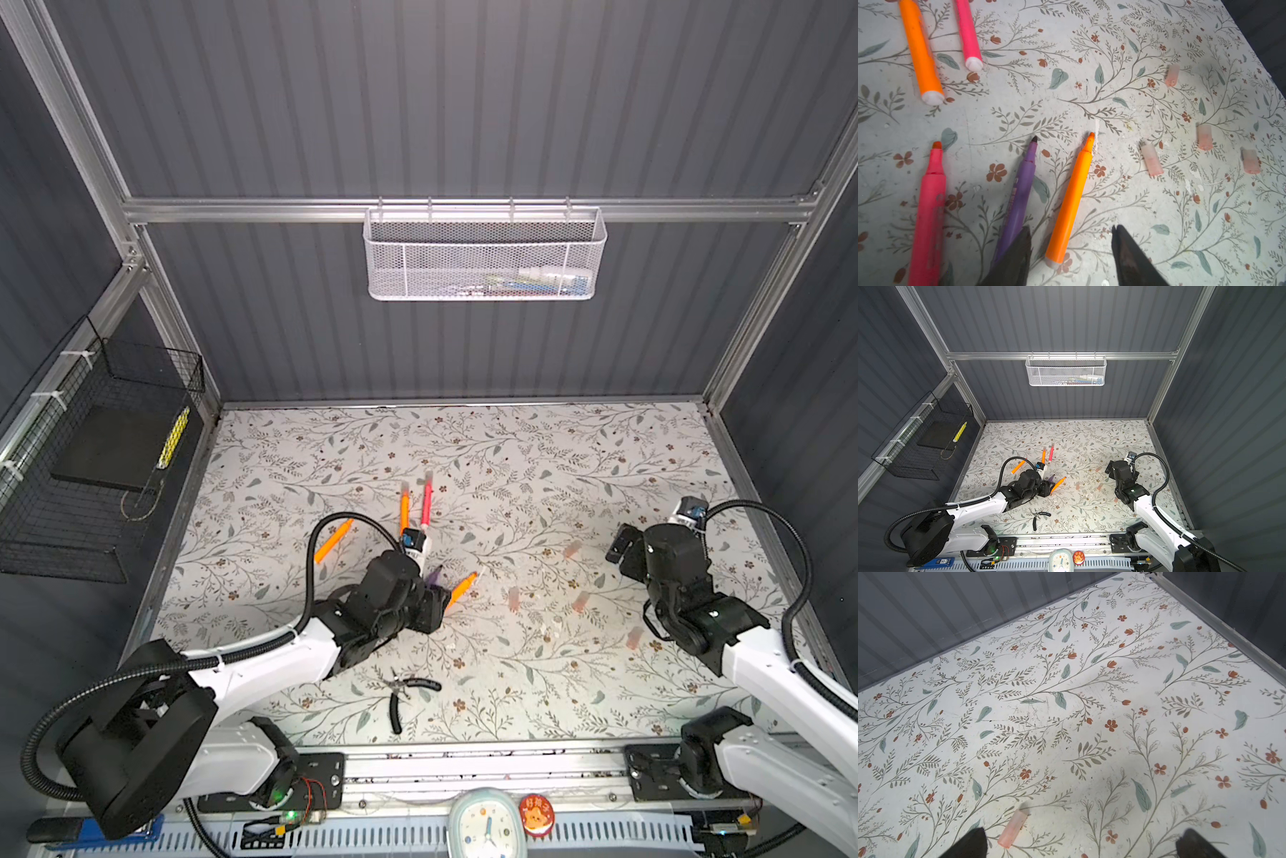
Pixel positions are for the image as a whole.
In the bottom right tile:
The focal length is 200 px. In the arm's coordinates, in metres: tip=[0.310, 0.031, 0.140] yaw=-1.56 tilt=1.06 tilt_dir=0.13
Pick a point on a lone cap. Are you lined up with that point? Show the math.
Lone cap: at (1013, 830)
Spot straight below the gripper: (1108, 852)
Offset right in the image ≈ -0.101 m
Offset up in the image ≈ 0.022 m
Image right, in the arm's axes = (cos(yaw), sin(yaw)) = (cos(-1.56), sin(-1.56)) = (0.011, -1.000)
Image up, in the arm's axes = (-sin(yaw), cos(yaw)) = (1.000, 0.011)
Move = offset right × image right + offset up × image up = -0.101 × (0.011, -1.000) + 0.022 × (1.000, 0.011) = (0.021, 0.101) m
Goal = tip + move = (0.310, 0.031) + (0.021, 0.101) = (0.331, 0.132) m
Distance to move = √(0.021² + 0.101²) = 0.103 m
Lined up (within 0.02 m)? 0.103 ≥ 0.02, so no
